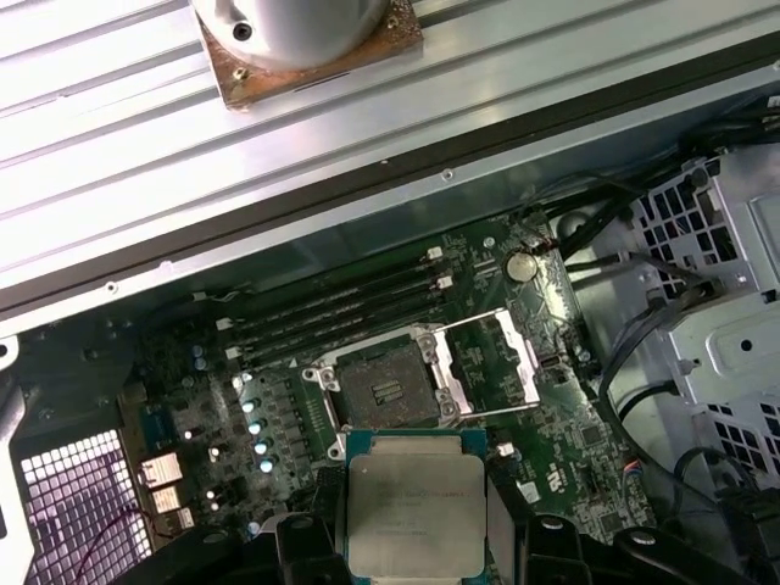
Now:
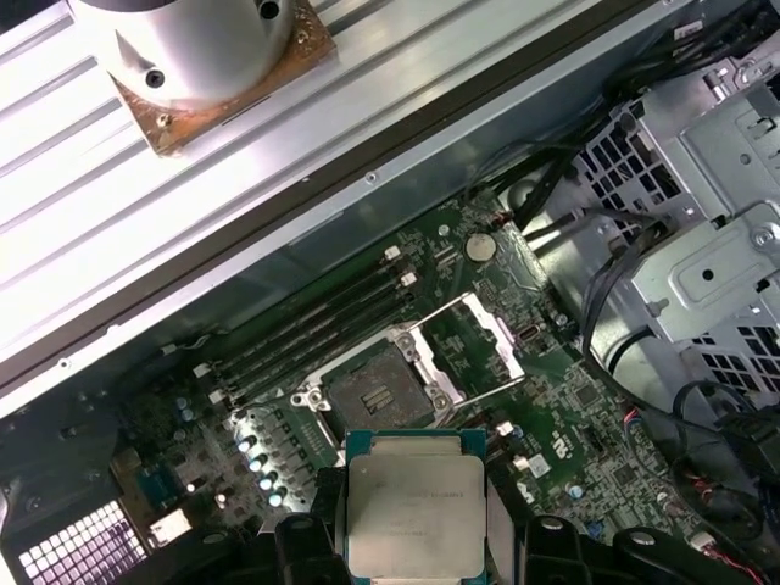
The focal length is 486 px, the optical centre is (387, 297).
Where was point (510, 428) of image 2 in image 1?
[510, 450]
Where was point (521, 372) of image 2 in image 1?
[536, 397]
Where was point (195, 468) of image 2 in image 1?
[195, 417]
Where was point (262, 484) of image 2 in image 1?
[257, 448]
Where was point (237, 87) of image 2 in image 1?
[317, 57]
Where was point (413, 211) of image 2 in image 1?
[465, 217]
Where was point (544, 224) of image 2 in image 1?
[587, 259]
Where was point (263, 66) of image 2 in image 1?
[348, 43]
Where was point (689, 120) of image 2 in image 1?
[763, 189]
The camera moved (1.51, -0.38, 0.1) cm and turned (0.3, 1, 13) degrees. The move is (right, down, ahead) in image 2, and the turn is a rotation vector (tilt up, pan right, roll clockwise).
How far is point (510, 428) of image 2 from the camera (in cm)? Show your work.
Match in image 1: (510, 450)
Lens distortion: small
Corrected for the turn = (510, 450) rotated by (-0.3, -1, -13) degrees = (533, 421)
Parallax in x = 533 − 510 = 23 px
Pixels from centre = 533 − 387 = 146 px
Depth = (focal length × move right − pixels from centre × move ahead) / parallax = (486 × 1.51 − 146 × 0.1) / 23 = (733.86 − 14.6) / 23 = 719.26 / 23 = 31.3 cm
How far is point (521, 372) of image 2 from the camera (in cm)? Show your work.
Match in image 1: (536, 397)
Lens distortion: small
Corrected for the turn = (536, 397) rotated by (-0.3, -1, -13) degrees = (546, 364)
Parallax in x = 546 − 521 = 25 px
Pixels from centre = 546 − 387 = 159 px
Depth = (focal length × move right − pixels from centre × move ahead) / parallax = (486 × 1.51 − 159 × 0.1) / 25 = (733.86 − 15.9) / 25 = 717.96 / 25 = 28.7 cm
